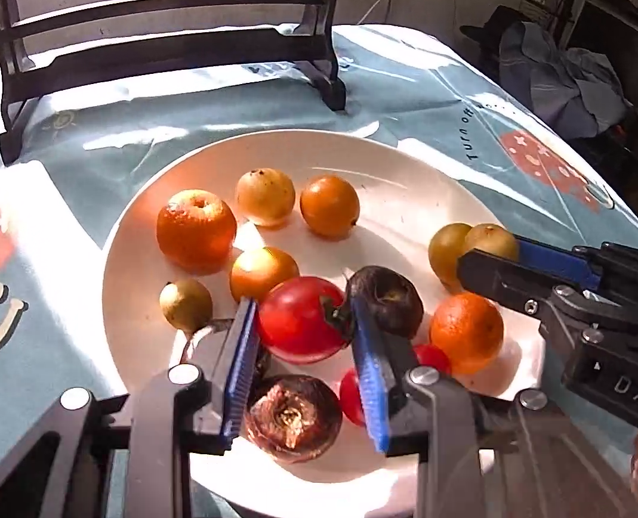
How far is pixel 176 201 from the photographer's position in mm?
185

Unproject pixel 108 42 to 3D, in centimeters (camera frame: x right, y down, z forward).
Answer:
(-22.1, -22.1, 28.7)

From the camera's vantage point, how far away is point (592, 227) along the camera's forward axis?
0.293 m

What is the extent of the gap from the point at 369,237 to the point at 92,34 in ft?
2.982

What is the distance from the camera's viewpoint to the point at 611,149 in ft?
2.300

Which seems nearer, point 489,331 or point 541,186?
point 489,331

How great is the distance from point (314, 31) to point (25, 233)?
352 millimetres

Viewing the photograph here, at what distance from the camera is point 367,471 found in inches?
5.98

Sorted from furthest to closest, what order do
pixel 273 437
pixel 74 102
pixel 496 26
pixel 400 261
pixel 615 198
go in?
pixel 496 26 > pixel 615 198 > pixel 74 102 > pixel 400 261 > pixel 273 437

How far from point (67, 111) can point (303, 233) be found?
282 mm

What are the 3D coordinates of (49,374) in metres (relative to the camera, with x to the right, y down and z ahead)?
(-0.145, 0.069, 0.154)

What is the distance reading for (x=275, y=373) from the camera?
6.37 inches

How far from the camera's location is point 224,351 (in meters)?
0.092

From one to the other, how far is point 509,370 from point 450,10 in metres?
1.251

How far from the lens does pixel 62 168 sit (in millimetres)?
234

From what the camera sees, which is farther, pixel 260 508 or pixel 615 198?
pixel 615 198

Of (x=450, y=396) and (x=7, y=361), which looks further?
(x=7, y=361)

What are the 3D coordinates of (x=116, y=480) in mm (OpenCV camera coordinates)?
(-92, 109, 131)

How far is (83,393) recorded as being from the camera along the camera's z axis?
0.067 m

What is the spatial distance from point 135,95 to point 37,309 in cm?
25.2

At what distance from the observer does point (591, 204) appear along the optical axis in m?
0.317

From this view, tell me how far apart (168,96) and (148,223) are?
0.666 ft

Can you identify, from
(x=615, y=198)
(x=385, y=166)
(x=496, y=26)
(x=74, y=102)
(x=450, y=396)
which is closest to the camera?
(x=450, y=396)
